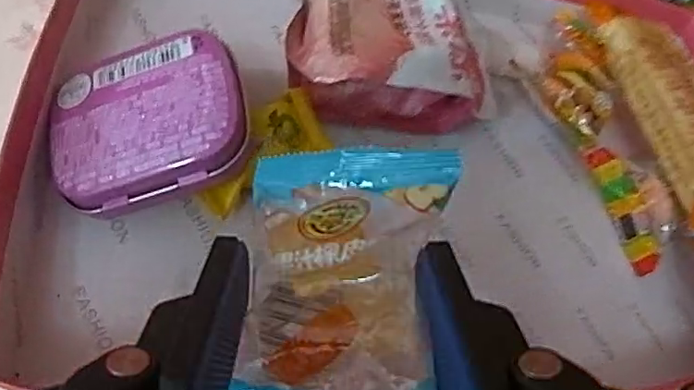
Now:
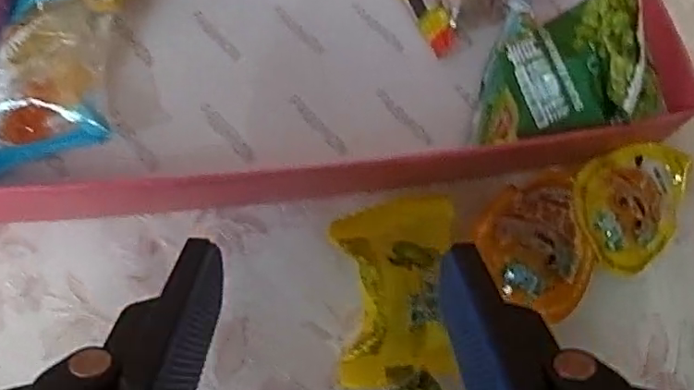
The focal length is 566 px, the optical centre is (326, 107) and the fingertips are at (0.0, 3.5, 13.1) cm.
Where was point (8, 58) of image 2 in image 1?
[262, 241]
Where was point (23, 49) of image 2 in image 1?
[280, 234]
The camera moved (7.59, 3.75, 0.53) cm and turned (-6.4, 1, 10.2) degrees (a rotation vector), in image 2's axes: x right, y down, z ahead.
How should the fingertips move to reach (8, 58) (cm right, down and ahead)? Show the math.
Match in image 1: (262, 241)
Lens distortion: too large to triangulate
Estimated depth ≈ 14.0 cm
Right of the camera ≈ -8.9 cm
Down from the camera ≈ -1.4 cm
From the fingertips = (right, down, depth) - fingertips = (-8.9, -1.4, 14.0) - (0.0, 3.5, 13.1) = (-8.9, -4.9, 0.9) cm
Between the fingers? no
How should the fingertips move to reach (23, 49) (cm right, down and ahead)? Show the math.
Match in image 1: (280, 234)
Lens distortion: too large to triangulate
Estimated depth ≈ 13.9 cm
Right of the camera ≈ -8.3 cm
Down from the camera ≈ -1.6 cm
From the fingertips = (right, down, depth) - fingertips = (-8.3, -1.6, 13.9) - (0.0, 3.5, 13.1) = (-8.3, -5.1, 0.8) cm
Between the fingers? no
